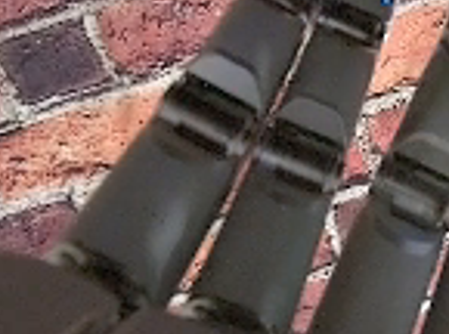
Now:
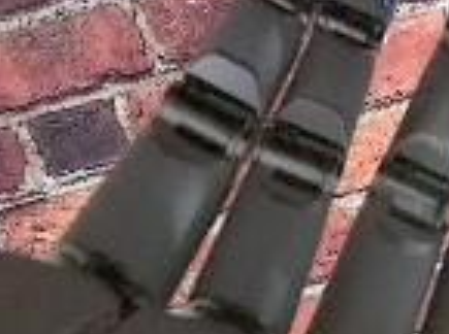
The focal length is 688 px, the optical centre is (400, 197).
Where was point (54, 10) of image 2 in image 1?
out of view
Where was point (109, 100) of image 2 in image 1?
[78, 20]
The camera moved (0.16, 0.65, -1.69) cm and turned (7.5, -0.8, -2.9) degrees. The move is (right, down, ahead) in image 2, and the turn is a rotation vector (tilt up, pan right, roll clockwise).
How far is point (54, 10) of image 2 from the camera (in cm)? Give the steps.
In image 1: out of view, so can't triangulate
Estimated depth: about 58.3 cm
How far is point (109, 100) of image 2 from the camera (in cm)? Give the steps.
In image 1: (78, 20)
Lens distortion: small, but non-square pixels can throw off triangulation
Estimated depth: about 60.9 cm
